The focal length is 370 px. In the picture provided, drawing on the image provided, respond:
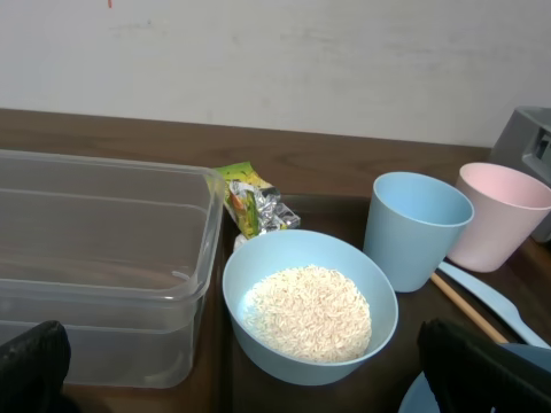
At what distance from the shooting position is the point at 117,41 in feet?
1.738

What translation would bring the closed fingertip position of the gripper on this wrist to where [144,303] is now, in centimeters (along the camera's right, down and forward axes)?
(-5.5, 1.3, 8.2)

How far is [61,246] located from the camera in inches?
12.14

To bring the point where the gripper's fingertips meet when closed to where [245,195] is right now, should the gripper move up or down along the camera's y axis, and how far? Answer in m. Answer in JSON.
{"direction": "up", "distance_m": 0.044}

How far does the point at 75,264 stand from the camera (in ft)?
1.001

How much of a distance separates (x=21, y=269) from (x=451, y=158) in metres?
0.570

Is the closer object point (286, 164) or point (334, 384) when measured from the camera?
point (334, 384)

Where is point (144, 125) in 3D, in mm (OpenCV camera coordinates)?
(-205, -126, 565)

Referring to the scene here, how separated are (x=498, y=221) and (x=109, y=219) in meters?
0.320

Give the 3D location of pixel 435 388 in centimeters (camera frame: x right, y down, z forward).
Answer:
(3.9, 4.4, 9.3)

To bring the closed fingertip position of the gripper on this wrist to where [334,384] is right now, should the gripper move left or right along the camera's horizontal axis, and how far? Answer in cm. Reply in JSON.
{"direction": "right", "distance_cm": 4.7}

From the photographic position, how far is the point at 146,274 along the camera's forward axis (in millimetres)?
309

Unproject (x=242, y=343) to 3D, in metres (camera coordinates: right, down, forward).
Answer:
(-0.022, 0.091, 0.246)

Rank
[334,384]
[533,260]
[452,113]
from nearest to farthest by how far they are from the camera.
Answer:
[334,384] < [533,260] < [452,113]

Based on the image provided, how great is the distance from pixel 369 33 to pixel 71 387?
541 millimetres

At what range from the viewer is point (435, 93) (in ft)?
1.922

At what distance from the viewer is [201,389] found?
0.231 m

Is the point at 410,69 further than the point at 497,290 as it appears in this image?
Yes

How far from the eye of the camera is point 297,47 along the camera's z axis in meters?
0.542

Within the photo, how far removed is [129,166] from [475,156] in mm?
535

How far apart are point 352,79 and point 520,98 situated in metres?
0.260

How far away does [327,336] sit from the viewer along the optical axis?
0.858 ft

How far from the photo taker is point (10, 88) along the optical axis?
0.561 metres

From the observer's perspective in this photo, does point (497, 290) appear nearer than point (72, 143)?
Yes

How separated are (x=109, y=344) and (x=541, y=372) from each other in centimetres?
19.6

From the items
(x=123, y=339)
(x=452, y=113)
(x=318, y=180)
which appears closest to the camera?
(x=123, y=339)

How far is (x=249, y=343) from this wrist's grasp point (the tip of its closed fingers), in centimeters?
14.9
